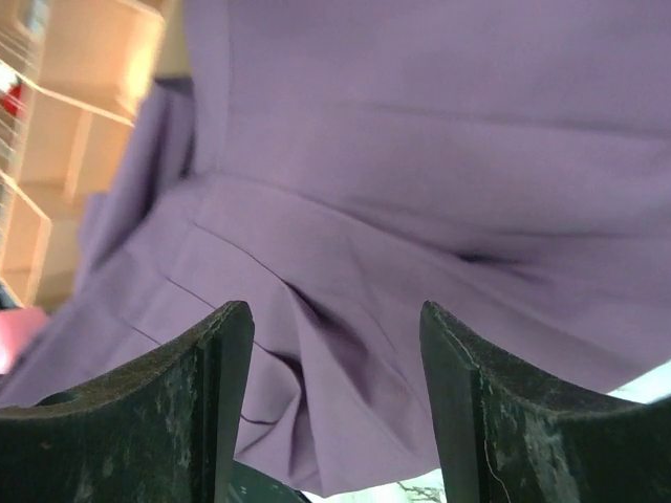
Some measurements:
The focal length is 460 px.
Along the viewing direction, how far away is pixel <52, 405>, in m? 0.070 m
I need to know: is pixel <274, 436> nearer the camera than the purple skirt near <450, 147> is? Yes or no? no
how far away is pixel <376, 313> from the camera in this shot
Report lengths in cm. 25.1 cm
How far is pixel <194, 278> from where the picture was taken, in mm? 309 mm
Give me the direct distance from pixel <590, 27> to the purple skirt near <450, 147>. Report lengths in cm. 7.5 cm
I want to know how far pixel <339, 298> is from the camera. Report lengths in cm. 26.1 cm
